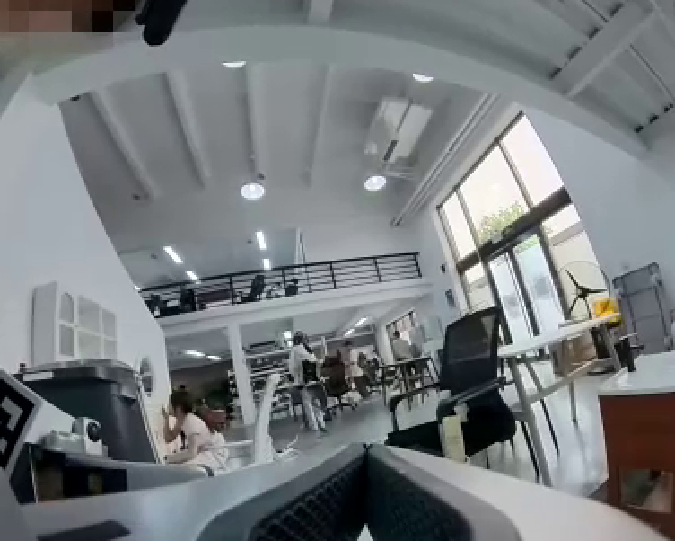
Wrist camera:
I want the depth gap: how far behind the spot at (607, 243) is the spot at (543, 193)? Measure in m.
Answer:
1.25 m
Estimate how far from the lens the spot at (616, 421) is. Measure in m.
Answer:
0.67 m
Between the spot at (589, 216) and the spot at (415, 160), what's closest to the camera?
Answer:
the spot at (589, 216)
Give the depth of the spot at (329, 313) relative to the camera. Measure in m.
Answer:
6.39 m
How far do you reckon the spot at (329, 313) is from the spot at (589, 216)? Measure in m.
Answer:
5.40 m
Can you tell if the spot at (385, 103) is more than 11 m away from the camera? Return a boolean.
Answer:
false
